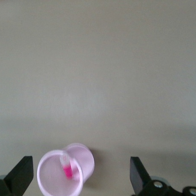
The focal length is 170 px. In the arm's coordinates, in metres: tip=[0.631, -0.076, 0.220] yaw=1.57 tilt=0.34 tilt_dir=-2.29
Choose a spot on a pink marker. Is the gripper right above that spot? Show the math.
Pink marker: pixel (67, 165)
Spot straight below the gripper: (112, 143)
Offset right in the image ≈ -0.090 m
Offset up in the image ≈ -0.041 m
Image right, in the arm's axes = (cos(yaw), sin(yaw)) = (cos(1.57), sin(1.57)) = (0.001, 1.000)
Image up, in the arm's axes = (-sin(yaw), cos(yaw)) = (-1.000, 0.001)
Move = offset right · image right + offset up · image up = -0.090 · (0.001, 1.000) + (-0.041) · (-1.000, 0.001) = (0.041, -0.090) m
Target = tip + move = (0.631, -0.076) + (0.041, -0.090) = (0.672, -0.166) m
Length of the move = √(0.041² + (-0.090)²) = 0.099 m
Lined up (within 0.02 m)? 0.099 ≥ 0.02, so no
